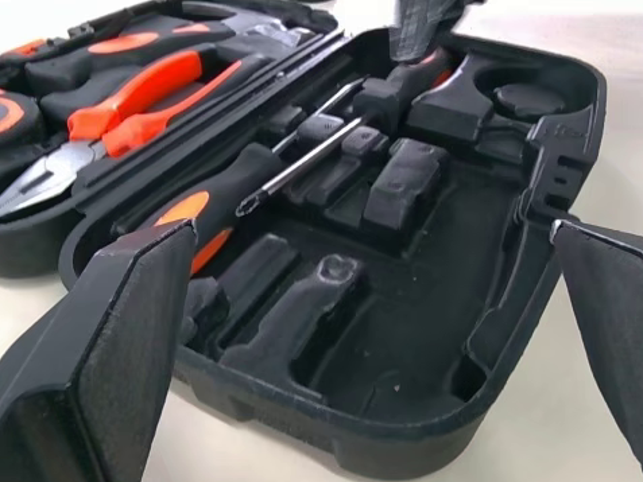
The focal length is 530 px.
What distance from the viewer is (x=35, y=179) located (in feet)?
0.67

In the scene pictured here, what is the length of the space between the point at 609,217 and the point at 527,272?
8.8 centimetres

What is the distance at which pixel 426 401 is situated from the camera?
0.14m

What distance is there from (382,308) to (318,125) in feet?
0.31

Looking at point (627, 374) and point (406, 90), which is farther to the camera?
point (406, 90)

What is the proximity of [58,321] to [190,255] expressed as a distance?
39 mm

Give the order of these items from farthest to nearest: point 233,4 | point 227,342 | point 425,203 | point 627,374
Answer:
point 233,4 > point 425,203 > point 227,342 > point 627,374

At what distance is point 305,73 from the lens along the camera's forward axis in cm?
26.1

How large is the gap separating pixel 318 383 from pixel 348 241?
0.203ft

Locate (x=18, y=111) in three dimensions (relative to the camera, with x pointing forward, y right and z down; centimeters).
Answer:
(23.7, -13.5, -5.8)

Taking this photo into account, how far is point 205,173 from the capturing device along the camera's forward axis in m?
0.21

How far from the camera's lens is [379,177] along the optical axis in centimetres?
21.8

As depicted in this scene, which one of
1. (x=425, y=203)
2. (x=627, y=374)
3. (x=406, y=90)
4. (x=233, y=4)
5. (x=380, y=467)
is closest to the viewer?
(x=627, y=374)

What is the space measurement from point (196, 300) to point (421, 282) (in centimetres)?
7.3

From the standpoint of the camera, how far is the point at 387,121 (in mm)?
240

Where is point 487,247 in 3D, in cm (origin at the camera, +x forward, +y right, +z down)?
(19.2, 6.0, 0.2)

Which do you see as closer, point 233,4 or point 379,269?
point 379,269

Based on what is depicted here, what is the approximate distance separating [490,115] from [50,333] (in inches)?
8.65

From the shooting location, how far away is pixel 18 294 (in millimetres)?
188

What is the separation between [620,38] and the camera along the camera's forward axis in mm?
370

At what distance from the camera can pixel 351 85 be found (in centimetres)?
27.1

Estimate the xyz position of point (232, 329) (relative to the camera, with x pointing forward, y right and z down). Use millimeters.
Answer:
(157, -26, 25)

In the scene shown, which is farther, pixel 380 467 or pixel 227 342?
pixel 227 342
